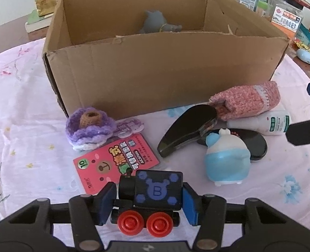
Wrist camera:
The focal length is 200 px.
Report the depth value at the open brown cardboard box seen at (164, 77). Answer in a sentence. The open brown cardboard box seen at (164, 77) lies at roughly 199 millimeters from the camera.
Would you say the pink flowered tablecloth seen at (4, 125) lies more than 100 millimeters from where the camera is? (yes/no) Yes
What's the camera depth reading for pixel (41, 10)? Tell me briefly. The distance from the camera to pixel (41, 10) is 400 millimeters.
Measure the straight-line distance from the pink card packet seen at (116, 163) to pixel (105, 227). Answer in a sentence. From the pink card packet seen at (116, 163) to pixel (105, 227) it is 63 millimeters.
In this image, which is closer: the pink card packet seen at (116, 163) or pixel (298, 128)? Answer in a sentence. Looking at the pink card packet seen at (116, 163) and pixel (298, 128), what sits nearer the lens is pixel (298, 128).
